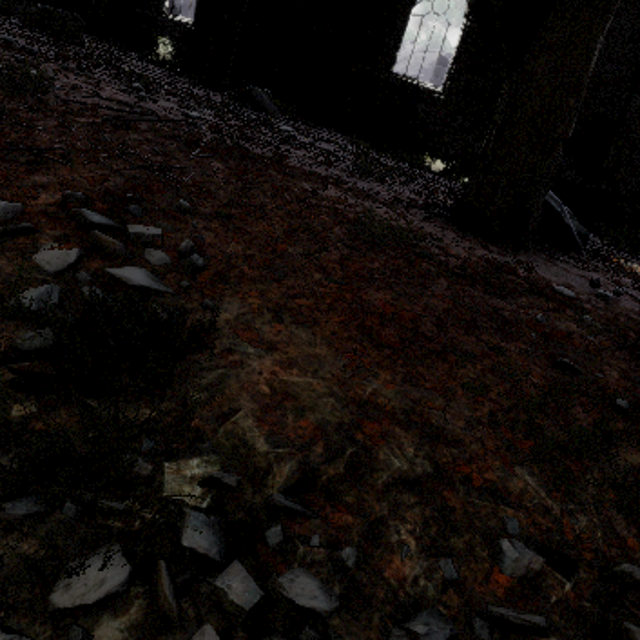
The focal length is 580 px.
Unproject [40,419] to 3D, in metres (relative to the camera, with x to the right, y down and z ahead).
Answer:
(-0.71, 0.25, 1.43)

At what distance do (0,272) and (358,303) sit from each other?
1.35m

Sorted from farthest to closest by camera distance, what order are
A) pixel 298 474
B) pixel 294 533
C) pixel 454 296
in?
pixel 454 296, pixel 298 474, pixel 294 533

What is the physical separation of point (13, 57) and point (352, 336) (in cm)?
407

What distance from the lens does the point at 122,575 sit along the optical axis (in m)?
1.19

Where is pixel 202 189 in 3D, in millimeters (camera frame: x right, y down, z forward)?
(-609, -659, 3051)

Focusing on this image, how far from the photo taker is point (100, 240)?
2297mm

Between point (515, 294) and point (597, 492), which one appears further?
point (515, 294)

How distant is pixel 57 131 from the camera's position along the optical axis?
317 centimetres

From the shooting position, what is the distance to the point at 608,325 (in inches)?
118

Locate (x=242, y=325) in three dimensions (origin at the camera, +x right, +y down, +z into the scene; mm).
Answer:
(-286, 27, 2116)

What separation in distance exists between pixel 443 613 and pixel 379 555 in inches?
7.9

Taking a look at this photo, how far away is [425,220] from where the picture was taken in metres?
3.90

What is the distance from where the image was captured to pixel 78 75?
4.83m

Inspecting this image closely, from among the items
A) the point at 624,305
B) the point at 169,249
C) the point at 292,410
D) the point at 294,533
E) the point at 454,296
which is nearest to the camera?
the point at 294,533

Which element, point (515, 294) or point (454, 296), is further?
point (515, 294)

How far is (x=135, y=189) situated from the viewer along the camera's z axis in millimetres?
2837

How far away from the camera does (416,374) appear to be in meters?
2.08

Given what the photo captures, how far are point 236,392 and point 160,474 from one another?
41cm

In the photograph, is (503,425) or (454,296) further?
(454,296)

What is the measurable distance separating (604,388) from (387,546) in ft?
4.39

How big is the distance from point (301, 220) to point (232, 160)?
0.99m

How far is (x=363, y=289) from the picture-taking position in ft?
8.46
